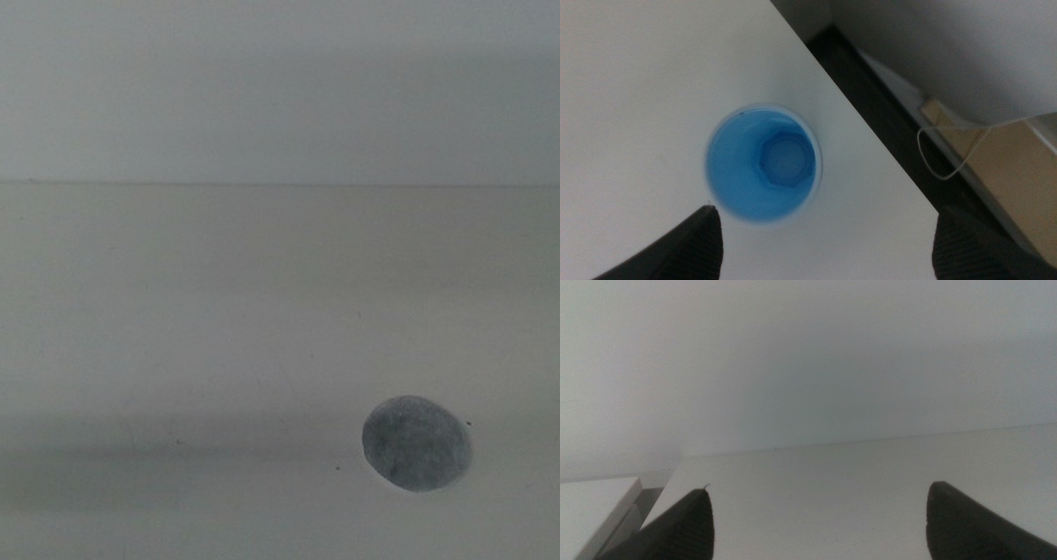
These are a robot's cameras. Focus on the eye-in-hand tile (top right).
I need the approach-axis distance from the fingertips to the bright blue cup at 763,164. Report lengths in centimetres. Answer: Roughly 14.7 cm.
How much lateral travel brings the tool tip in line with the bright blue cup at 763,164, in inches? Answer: For the bright blue cup at 763,164: 1.6 in to the left.
